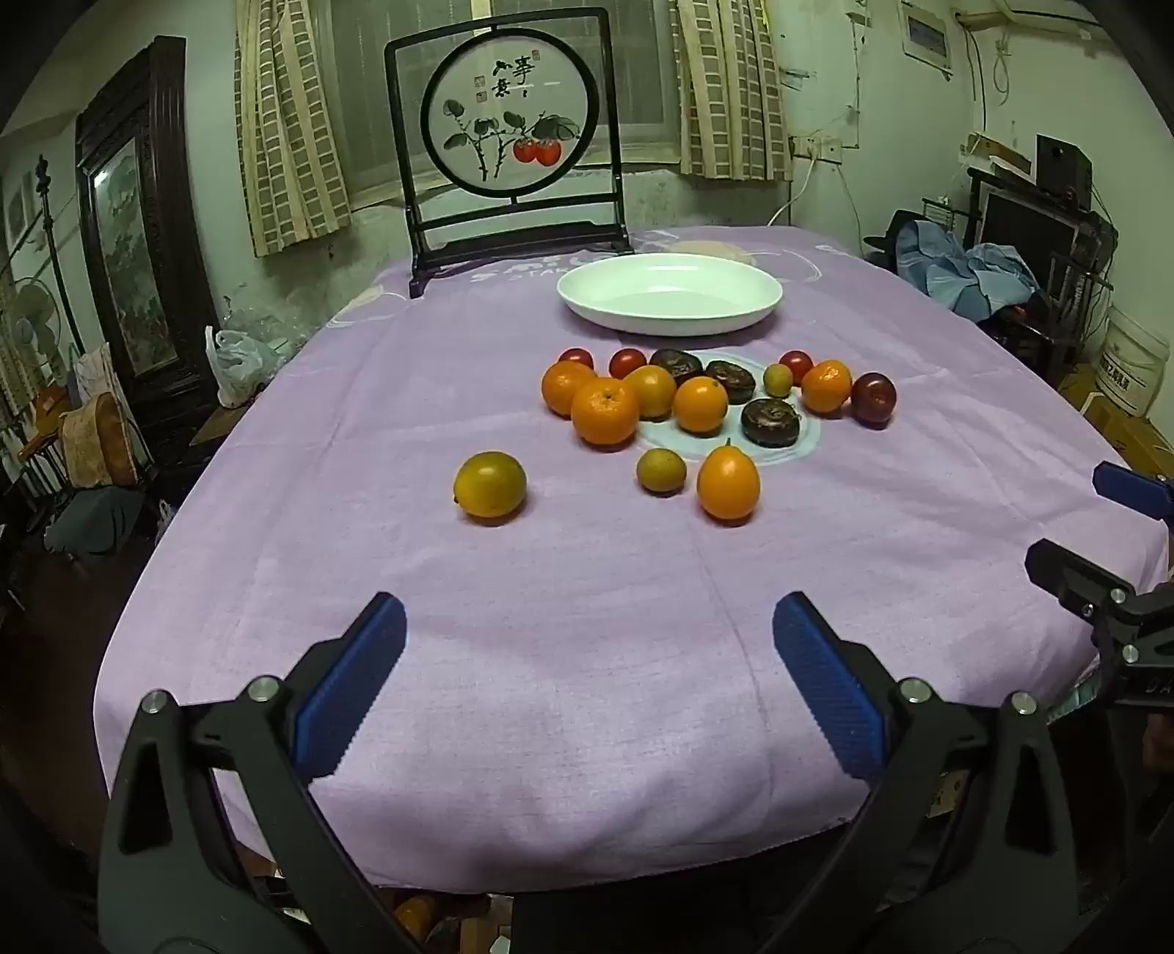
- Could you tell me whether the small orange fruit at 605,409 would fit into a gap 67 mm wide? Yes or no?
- Yes
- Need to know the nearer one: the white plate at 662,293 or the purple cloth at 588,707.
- Should be the purple cloth.
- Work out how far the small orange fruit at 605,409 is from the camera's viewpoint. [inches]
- That's 11.1 in.
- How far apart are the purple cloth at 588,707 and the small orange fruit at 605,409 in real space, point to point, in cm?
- Somewhere around 17.9 cm.
